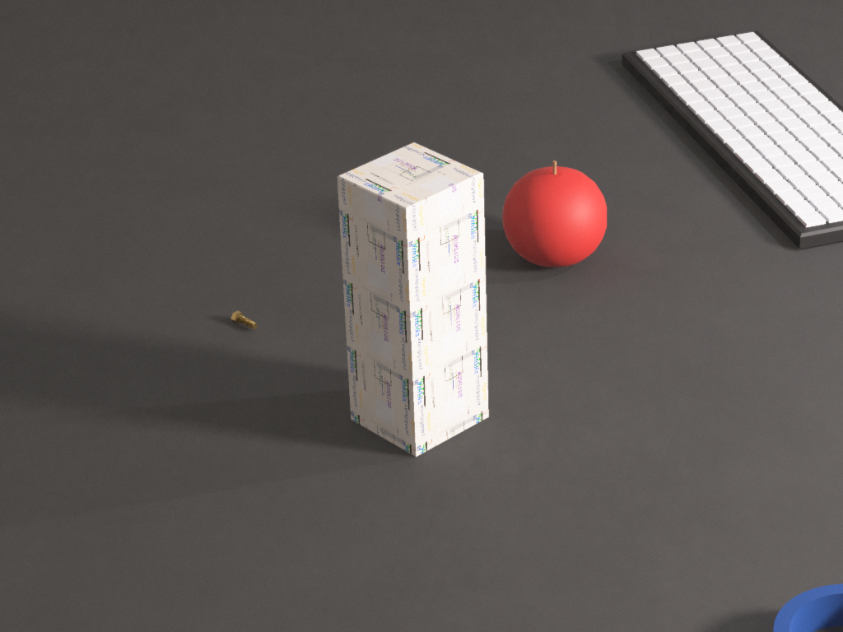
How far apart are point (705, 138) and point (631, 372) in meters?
0.345

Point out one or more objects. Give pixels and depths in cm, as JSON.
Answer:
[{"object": "bolt", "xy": [240, 318], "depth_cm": 171.4}]

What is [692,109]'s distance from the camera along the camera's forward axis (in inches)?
77.33

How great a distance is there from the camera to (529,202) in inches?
68.37

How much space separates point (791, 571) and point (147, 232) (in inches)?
24.96

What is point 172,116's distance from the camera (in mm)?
2022

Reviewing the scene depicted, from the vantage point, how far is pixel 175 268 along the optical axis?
1.793 metres

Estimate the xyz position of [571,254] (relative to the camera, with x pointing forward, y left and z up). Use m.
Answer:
(1.745, -0.111, 0.045)

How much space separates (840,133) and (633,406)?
16.73 inches

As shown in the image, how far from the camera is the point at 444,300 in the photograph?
1525 millimetres

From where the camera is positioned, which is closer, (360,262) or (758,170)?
(360,262)

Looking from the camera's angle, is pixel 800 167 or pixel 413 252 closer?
pixel 413 252

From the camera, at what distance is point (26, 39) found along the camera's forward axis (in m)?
2.173

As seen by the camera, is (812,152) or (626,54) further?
(626,54)

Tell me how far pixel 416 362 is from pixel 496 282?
24.4 centimetres

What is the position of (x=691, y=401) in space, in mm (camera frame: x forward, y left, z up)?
(1611, -183, -58)

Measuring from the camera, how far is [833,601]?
1385 millimetres

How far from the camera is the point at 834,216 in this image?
1794mm
